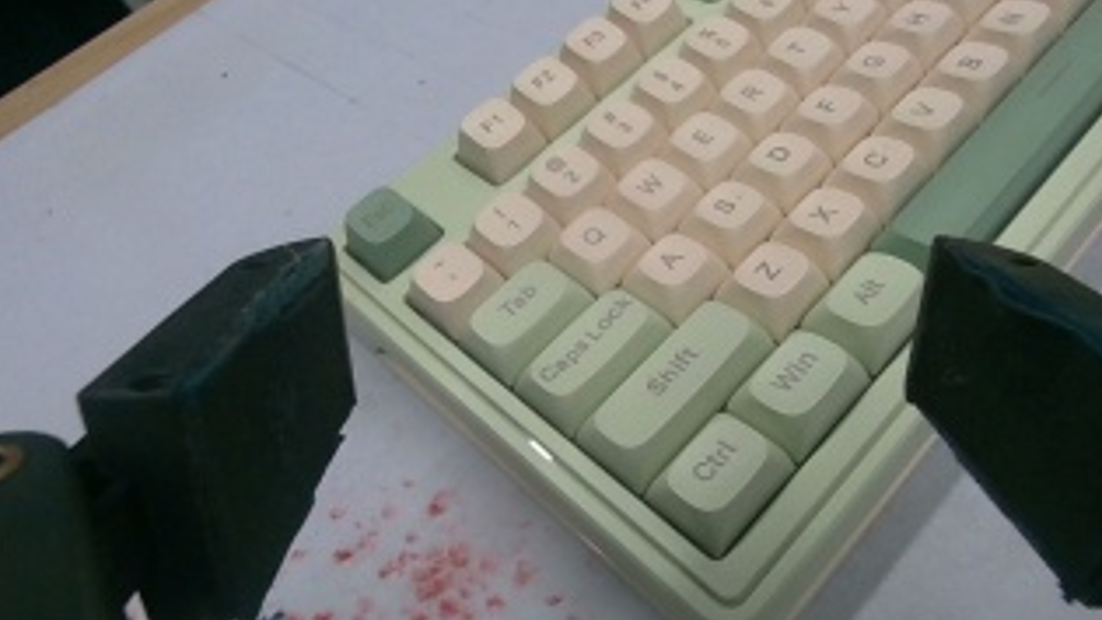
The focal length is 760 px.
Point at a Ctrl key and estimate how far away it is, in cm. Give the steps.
Location: (729, 474)
Edge pixels: (679, 530), (759, 436)
Apparent size = sqrt((759 - 679)**2 + (530 - 436)**2) = 123 px
Physical size ~ 2.2 cm
Depth = focal length * physical size / apparent size = 760 * 2.2 / 123 = 13.6 cm
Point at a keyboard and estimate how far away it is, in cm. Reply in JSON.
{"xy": [883, 78], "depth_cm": 18.0}
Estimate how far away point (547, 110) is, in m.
0.195
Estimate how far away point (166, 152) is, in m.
0.301
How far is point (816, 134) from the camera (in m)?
0.176
